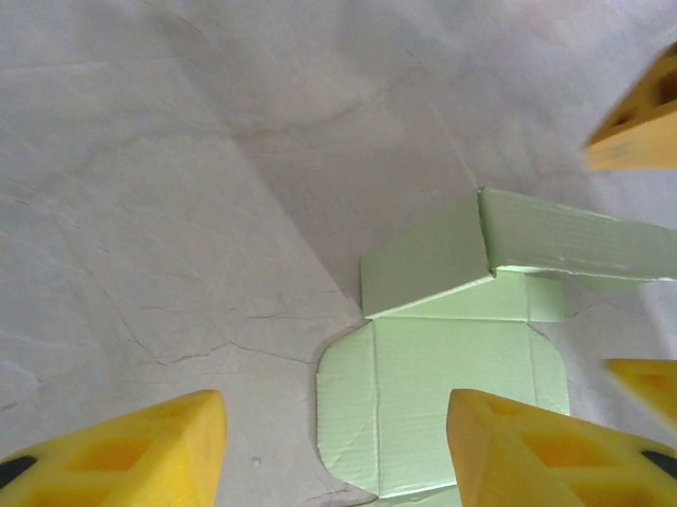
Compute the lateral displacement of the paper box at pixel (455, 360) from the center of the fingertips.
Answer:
Right 0.082m.
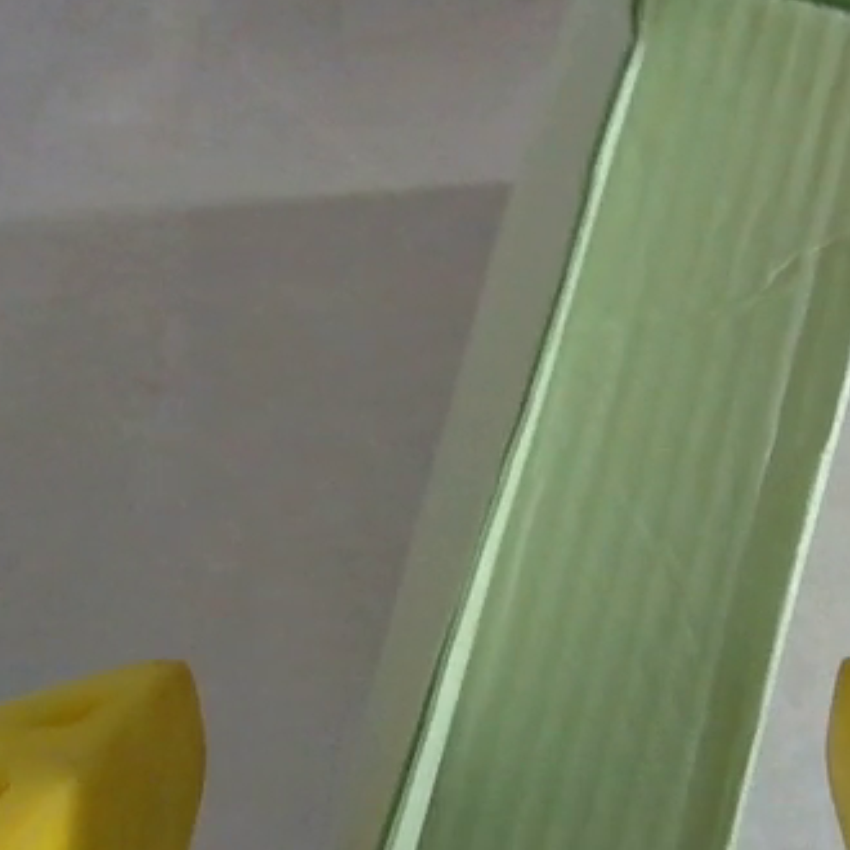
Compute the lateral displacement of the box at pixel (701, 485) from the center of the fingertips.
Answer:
Right 0.020m.
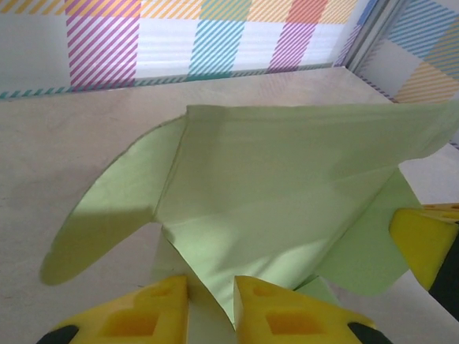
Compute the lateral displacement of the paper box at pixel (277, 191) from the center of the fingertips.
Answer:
Right 0.024m.
